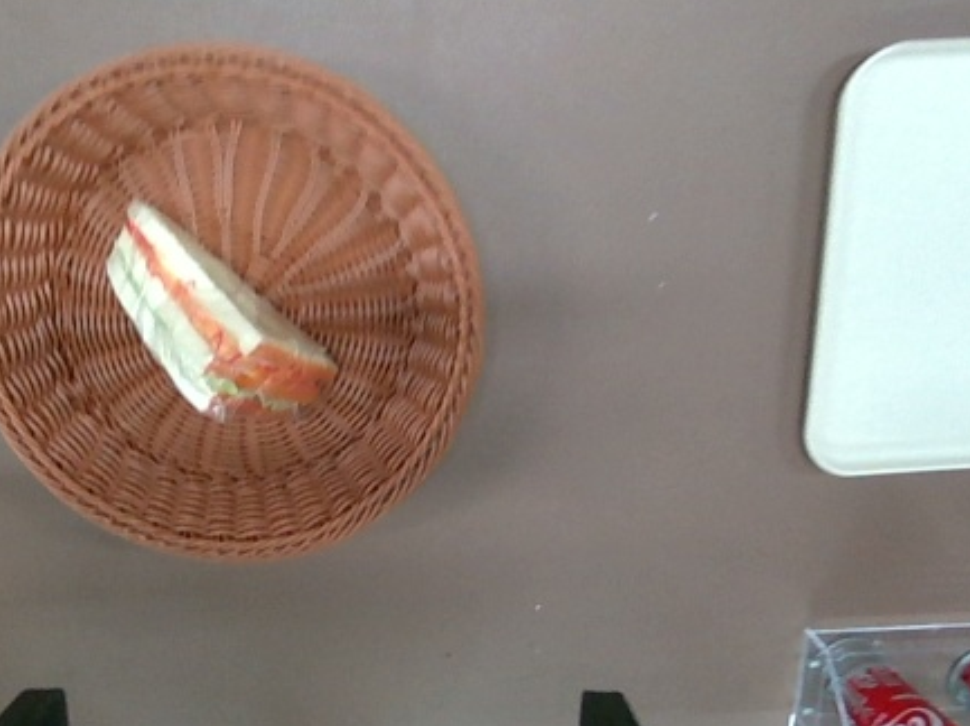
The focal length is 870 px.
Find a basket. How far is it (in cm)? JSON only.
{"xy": [323, 213], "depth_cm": 51.0}
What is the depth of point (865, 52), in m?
0.50
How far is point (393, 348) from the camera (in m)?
0.54
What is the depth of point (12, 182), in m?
0.46
